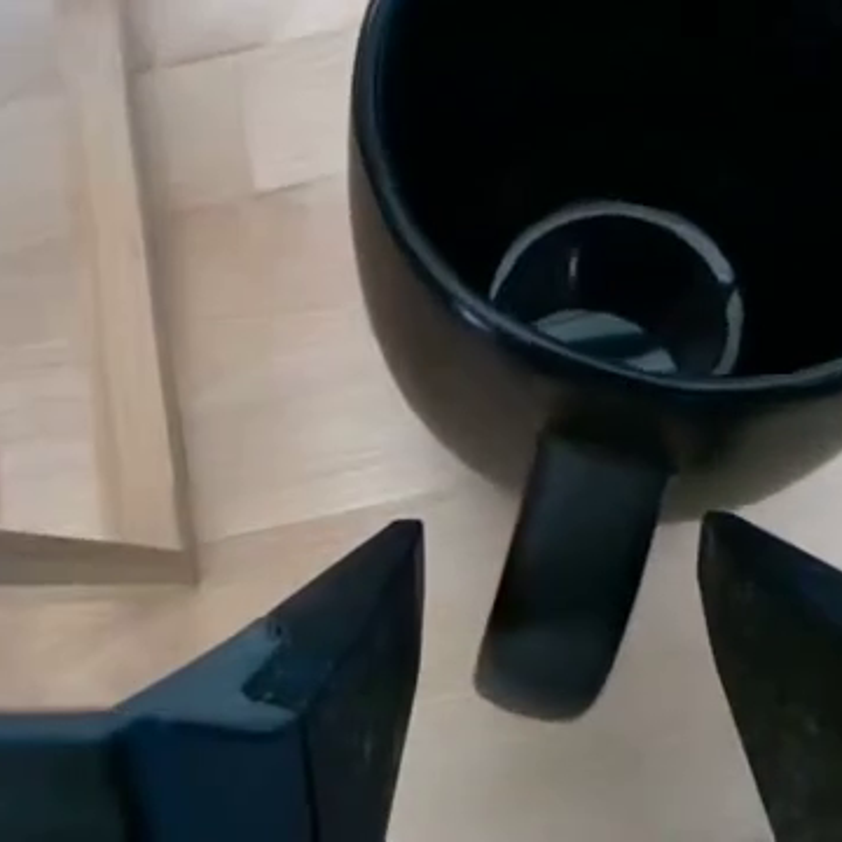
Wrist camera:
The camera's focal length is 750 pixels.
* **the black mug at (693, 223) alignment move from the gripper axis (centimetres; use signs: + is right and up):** [3.2, 3.9]
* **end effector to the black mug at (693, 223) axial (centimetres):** 6.7
